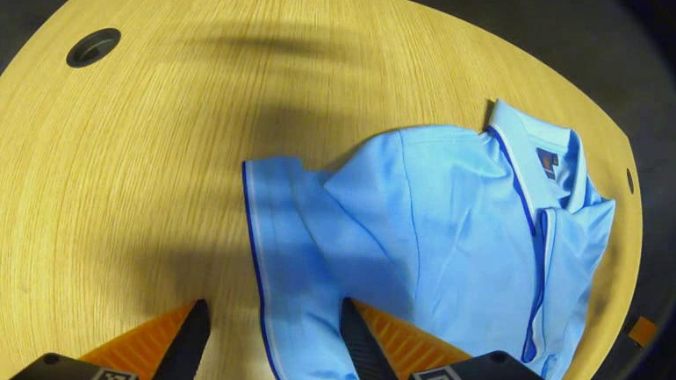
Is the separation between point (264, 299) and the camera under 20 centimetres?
Yes

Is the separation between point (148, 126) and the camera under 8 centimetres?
No

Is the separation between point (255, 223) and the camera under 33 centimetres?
Yes

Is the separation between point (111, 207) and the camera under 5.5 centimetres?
No

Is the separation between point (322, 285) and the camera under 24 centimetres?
Yes

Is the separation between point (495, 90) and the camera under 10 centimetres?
No

